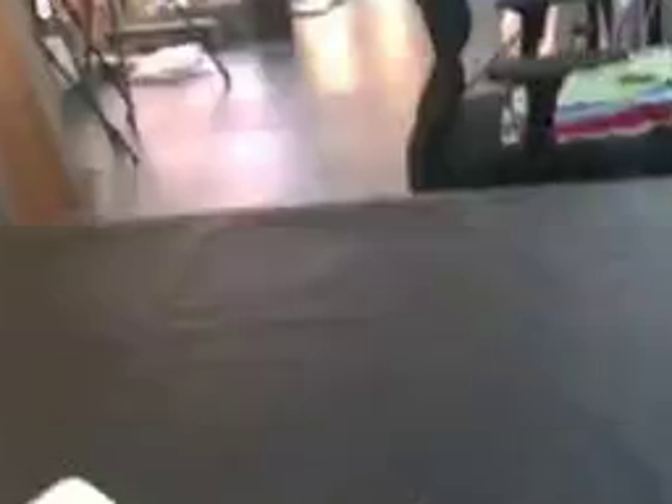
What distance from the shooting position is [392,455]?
0.310m

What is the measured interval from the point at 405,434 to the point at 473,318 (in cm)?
8.6

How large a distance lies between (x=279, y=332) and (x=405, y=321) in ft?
0.196

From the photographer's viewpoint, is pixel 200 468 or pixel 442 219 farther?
pixel 442 219

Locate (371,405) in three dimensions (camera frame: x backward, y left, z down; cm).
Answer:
(-34.0, -1.5, 6.2)

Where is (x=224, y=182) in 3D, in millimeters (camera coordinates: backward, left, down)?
(-3093, 378, -235)

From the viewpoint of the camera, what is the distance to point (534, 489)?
27.9cm

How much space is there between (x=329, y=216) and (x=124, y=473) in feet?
0.763

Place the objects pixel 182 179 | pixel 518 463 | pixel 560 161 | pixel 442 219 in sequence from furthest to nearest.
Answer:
pixel 182 179 → pixel 560 161 → pixel 442 219 → pixel 518 463

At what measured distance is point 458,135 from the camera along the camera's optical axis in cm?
159.0

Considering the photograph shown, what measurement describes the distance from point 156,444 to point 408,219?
0.214 meters

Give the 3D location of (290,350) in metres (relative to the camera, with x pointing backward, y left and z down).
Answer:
(-0.391, 0.020, 0.045)

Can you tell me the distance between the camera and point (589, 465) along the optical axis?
0.936 ft

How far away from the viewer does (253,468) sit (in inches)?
12.57

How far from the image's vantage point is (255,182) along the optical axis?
3.046m

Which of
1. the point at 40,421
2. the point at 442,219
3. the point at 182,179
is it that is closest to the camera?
the point at 40,421

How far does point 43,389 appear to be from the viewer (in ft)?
1.315

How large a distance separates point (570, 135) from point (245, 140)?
2.210m

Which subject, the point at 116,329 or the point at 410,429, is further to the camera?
the point at 116,329

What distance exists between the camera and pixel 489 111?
5.397 ft

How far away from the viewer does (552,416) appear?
0.313 meters

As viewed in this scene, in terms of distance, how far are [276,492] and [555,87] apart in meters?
1.179

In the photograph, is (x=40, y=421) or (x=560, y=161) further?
(x=560, y=161)
